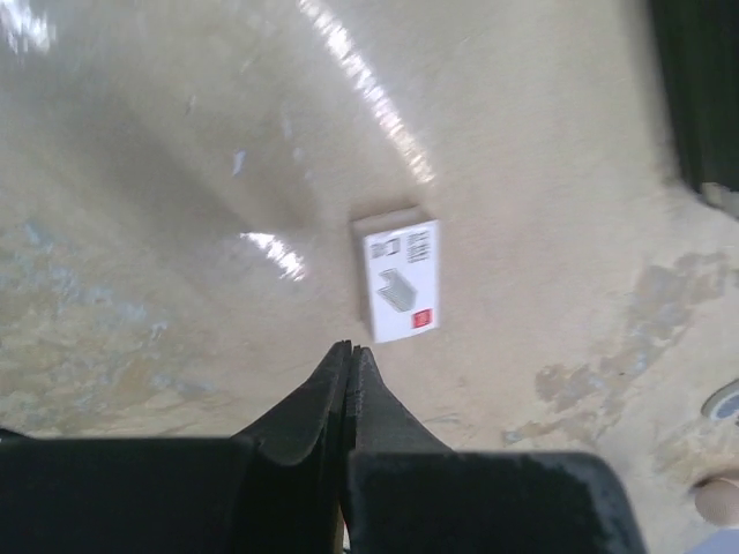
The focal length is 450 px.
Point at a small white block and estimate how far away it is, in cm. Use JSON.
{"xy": [398, 279], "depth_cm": 18.1}
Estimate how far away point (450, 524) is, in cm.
3.0
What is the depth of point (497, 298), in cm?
22.9
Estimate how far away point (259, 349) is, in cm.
19.6
